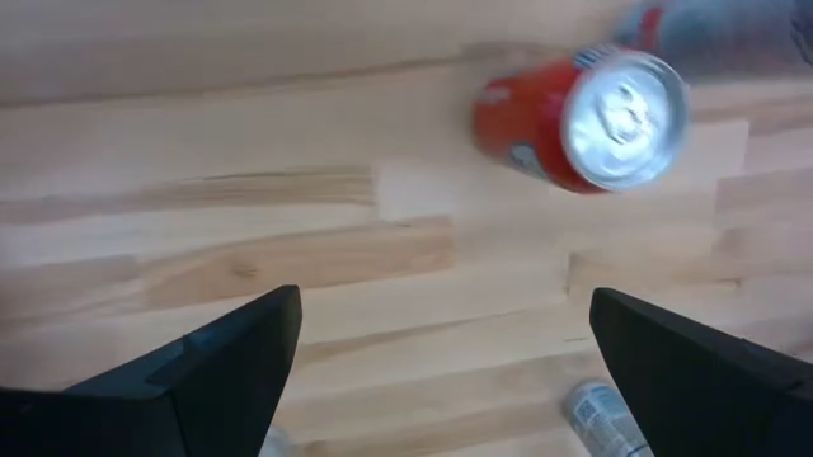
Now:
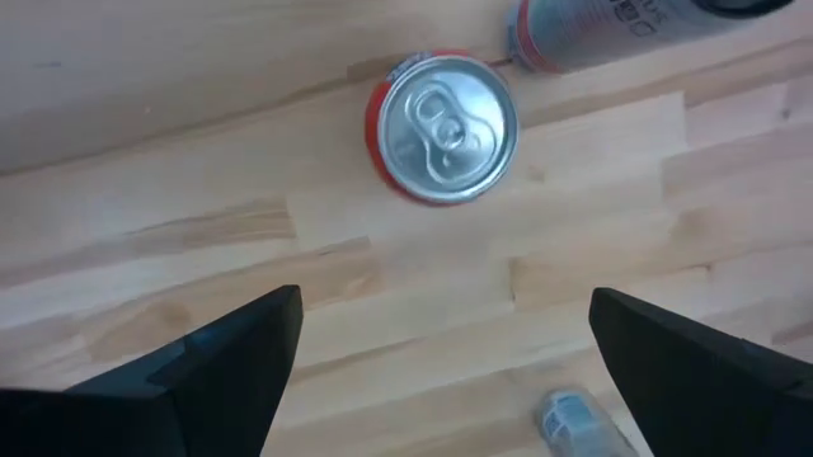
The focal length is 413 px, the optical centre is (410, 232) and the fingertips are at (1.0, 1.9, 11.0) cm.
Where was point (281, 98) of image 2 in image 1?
[388, 65]
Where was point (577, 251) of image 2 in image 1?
[630, 254]
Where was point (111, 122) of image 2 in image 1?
[205, 63]
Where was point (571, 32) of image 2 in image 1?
[718, 48]
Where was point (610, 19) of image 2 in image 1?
[783, 44]
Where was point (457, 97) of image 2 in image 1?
[640, 96]
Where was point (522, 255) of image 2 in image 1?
[582, 251]
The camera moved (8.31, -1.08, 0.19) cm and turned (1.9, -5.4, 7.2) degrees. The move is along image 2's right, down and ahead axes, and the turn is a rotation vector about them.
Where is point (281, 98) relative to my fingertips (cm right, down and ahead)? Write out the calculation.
Match in image 1: (388, 65)
Lens distortion: small
Without the rotation = (388, 65) rotated by (-1.9, 5.4, -7.2) degrees = (407, 83)
Shift in x = 407 - 281 = 126 px
Pixels from centre = 407 - 410 = -3 px
Depth = (focal length · move right - pixels from centre · move ahead) / shift = (413 · 8.31 - (-3) · 0.19) / 126 = (3432.03 - (-0.57)) / 126 = 3432.6 / 126 = 27.2 cm
Right of the camera = (x - centre x) · depth / focal length = (281 - 410) · 27.2 / 413 = -8.5 cm
Down from the camera = (y - centre y) · depth / focal length = (98 - 232) · 27.2 / 413 = -8.8 cm
Offset = (right, down, depth) - fingertips = (-8.5, -8.8, 27.2) - (1.0, 1.9, 11.0) = (-9.5, -10.7, 16.2) cm
Is that point where the fingertips would close? no
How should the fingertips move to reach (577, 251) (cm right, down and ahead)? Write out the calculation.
Match in image 1: (630, 254)
Lens distortion: small
Without the rotation = (630, 254) rotated by (-1.9, 5.4, -7.2) degrees = (685, 237)
Shift in x = 685 - 577 = 108 px
Pixels from centre = 685 - 410 = 275 px
Depth = (focal length · move right - pixels from centre · move ahead) / shift = (413 · 8.31 - 275 · 0.19) / 108 = (3432.03 - 52.25) / 108 = 3379.78 / 108 = 31.3 cm
Right of the camera ≈ 12.8 cm
Down from the camera ≈ 1.5 cm
Offset = (right, down, depth) - fingertips = (12.8, 1.5, 31.3) - (1.0, 1.9, 11.0) = (11.8, -0.4, 20.3) cm
Is that point where the fingertips would close? no
